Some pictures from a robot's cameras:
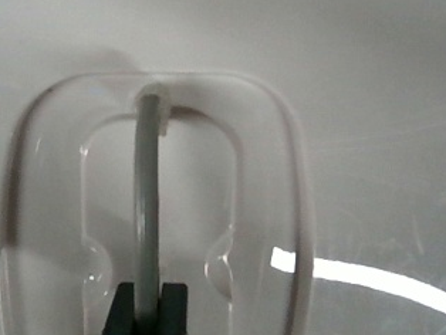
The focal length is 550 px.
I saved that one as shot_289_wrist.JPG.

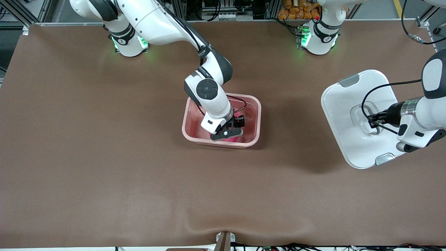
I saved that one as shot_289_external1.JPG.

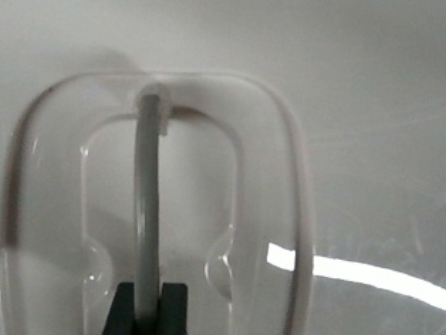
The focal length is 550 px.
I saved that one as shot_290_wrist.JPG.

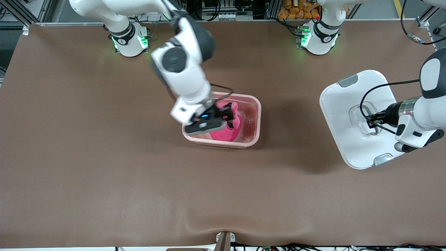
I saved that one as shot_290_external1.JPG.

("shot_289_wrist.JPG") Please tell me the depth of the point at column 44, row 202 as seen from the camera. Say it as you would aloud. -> Eighteen centimetres
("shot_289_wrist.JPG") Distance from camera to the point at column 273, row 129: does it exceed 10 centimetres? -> Yes
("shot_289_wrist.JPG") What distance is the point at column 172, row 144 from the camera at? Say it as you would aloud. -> Eighteen centimetres
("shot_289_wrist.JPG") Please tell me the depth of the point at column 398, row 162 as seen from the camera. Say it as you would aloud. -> Eighteen centimetres
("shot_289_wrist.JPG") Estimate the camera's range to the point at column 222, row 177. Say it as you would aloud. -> Eighteen centimetres
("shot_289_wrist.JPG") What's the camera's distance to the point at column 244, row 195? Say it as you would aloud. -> Eighteen centimetres
